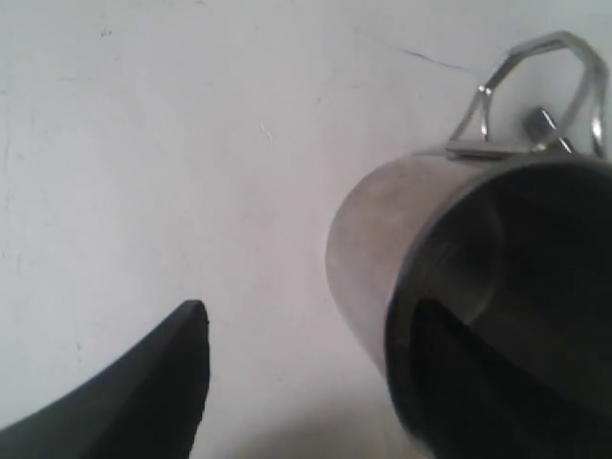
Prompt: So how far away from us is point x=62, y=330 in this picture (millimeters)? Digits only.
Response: 171

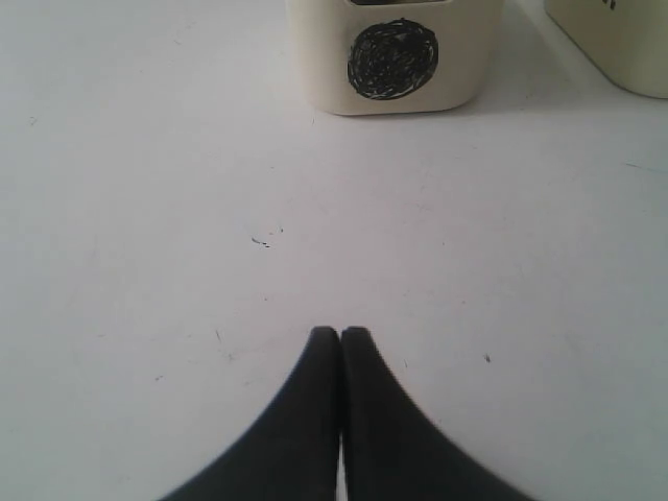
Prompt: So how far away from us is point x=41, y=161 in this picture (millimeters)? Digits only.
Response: 400

